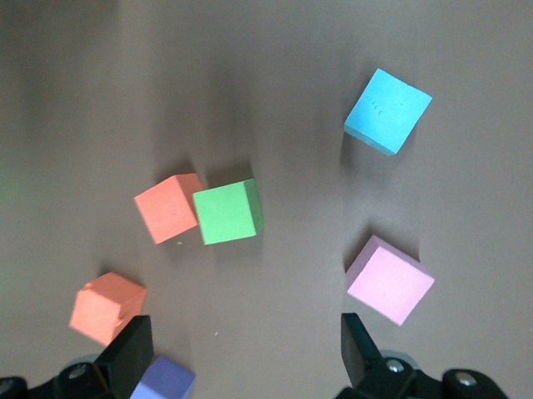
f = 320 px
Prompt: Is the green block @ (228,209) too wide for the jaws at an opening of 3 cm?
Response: yes

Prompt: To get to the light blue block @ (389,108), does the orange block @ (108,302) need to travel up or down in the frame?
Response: up

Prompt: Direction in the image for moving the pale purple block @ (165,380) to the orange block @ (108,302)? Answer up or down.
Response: up

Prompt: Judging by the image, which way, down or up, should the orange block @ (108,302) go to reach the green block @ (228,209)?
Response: up

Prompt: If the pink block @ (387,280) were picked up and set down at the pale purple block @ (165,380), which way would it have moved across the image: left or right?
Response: left

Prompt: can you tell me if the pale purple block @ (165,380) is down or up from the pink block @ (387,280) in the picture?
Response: down

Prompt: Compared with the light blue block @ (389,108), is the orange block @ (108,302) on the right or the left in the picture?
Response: left

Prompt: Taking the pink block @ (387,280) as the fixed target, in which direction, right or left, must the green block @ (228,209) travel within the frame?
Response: right

